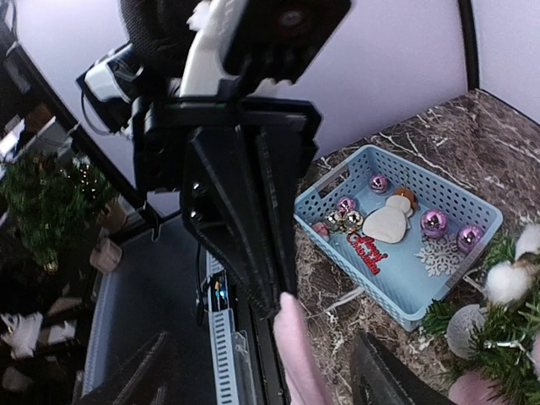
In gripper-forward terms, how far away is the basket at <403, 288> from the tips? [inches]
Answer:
About 9.2 in.
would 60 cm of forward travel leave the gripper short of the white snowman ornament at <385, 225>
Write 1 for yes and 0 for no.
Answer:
0
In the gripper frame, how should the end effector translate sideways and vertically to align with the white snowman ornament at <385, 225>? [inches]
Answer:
Right by 8.2 in, down by 5.8 in.
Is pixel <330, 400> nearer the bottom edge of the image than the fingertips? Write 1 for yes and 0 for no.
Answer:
1.
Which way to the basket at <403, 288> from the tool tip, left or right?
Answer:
Right.
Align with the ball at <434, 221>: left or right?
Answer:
Right.
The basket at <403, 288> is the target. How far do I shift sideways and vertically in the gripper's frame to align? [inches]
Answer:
Right by 8.3 in, down by 7.7 in.
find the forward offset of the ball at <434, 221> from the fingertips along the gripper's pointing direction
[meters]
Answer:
About 0.288 m.
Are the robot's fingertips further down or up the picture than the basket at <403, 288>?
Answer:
Down.
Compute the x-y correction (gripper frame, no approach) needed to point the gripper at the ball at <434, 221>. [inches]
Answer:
Right by 10.6 in, down by 4.4 in.
